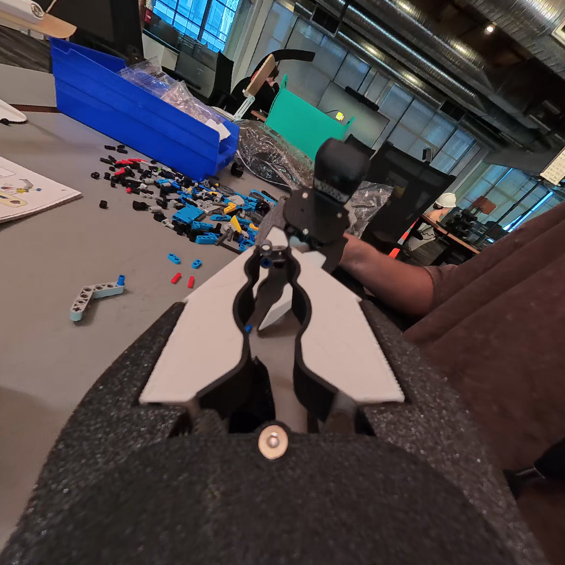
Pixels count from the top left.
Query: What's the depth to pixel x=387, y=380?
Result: It's 6.9 cm away.
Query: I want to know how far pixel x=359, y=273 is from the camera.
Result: About 41.0 cm.
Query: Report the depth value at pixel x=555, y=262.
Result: 26.8 cm, roughly.
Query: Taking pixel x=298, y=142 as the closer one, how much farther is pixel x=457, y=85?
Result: Close to 320.5 cm.
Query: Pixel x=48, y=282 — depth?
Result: It's about 19.6 cm away.
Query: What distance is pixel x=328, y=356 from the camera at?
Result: Depth: 7.5 cm.
